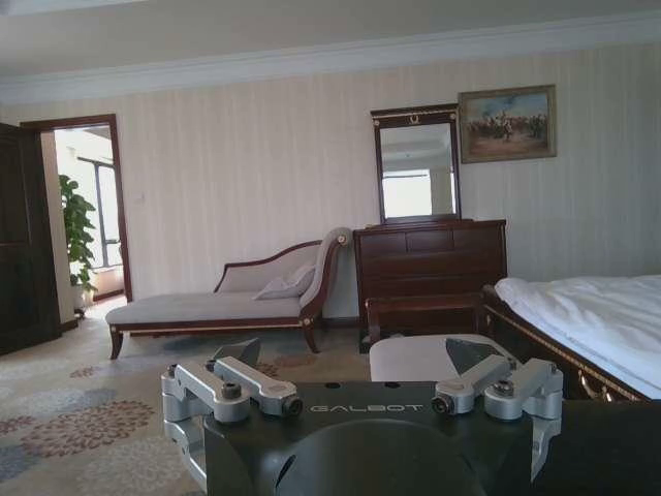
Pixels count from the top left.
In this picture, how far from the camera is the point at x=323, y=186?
About 11.8 ft.

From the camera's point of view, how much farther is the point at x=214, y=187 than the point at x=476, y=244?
By about 1.9 ft.

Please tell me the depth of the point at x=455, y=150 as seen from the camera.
11.4 ft.

